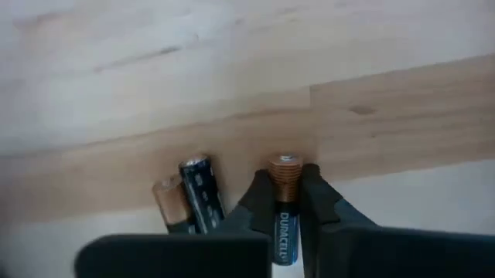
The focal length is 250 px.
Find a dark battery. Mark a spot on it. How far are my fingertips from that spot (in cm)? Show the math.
Where the fingertips would meet: pixel (275, 184), depth ≈ 10.9 cm
Dark battery: pixel (195, 167), depth ≈ 9.4 cm
Ahead = object depth − fingertip depth = 9.4 − 10.9 = -1.5 cm
Right of the fingertips ≈ -3.1 cm
Down from the fingertips ≈ -0.9 cm
Straight-line distance = √(ahead² + right² + down²) = √((-1.5)² + (-3.1)² + (-0.9)²) = 3.6 cm
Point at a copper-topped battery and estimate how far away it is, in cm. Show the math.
Location: (286, 163)
Edge pixels: (285, 154), (285, 201)
Span in pixels = 201 − 154 = 47 px
Physical span ≈ 1.8 cm
Depth = focal length × physical span ÷ span in pixels = 250 × 1.8 ÷ 47 = 9.6 cm
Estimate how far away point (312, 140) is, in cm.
10.0
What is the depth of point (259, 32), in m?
0.088
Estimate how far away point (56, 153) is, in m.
0.107
